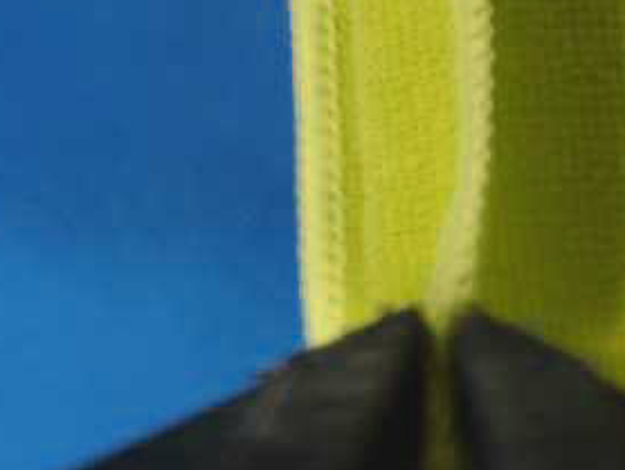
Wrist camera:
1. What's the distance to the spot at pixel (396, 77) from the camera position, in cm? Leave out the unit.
17.4
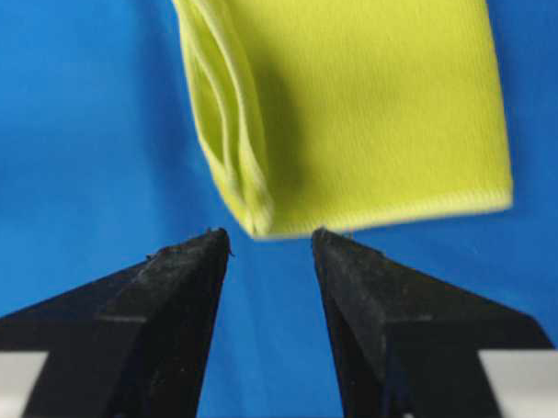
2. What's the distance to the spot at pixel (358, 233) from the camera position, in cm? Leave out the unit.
28.1
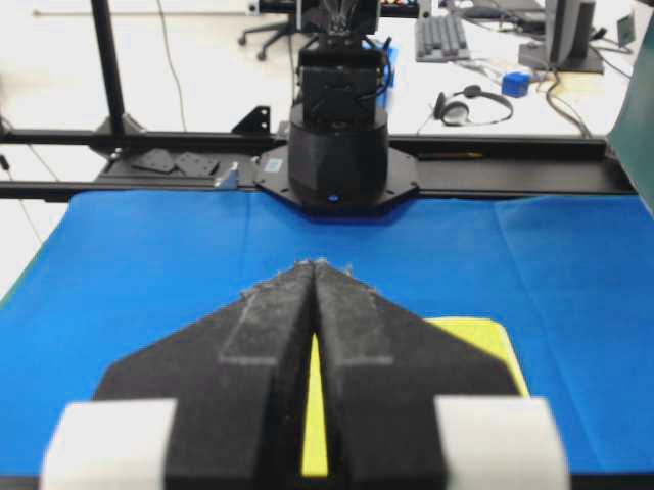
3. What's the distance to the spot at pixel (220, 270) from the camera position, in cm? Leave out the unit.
65.2
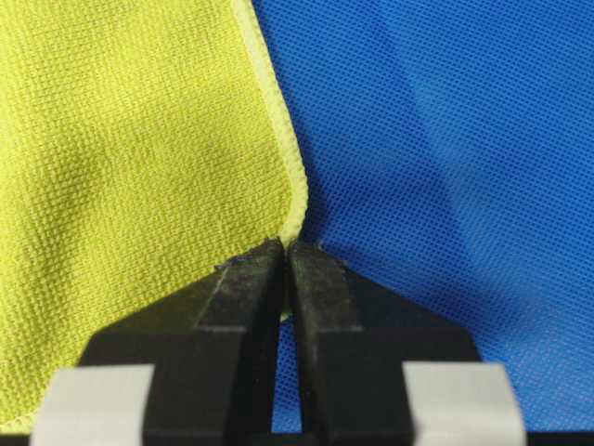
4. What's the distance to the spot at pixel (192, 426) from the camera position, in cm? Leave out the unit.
7.7
